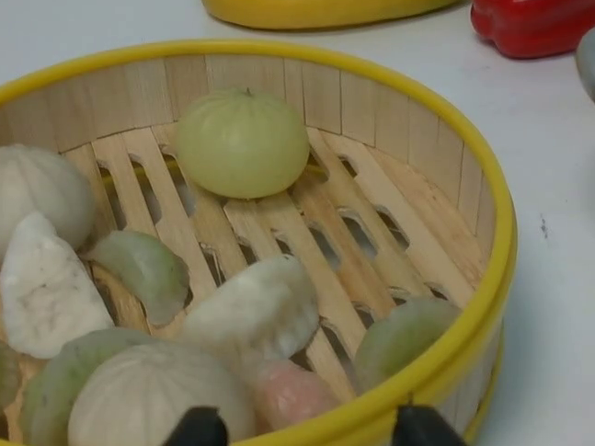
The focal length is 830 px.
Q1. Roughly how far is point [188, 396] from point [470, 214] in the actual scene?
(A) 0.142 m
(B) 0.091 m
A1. A

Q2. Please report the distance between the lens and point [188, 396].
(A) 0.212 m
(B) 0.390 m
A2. A

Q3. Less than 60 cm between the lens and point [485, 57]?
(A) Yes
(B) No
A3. A

